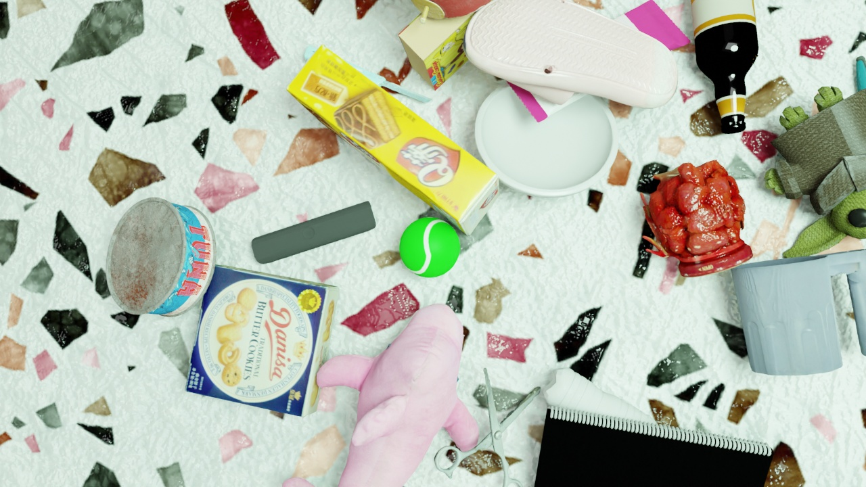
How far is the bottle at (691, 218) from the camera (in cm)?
62.5
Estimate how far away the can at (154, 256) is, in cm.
69.6
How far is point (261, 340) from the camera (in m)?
0.673
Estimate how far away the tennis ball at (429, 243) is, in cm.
66.6
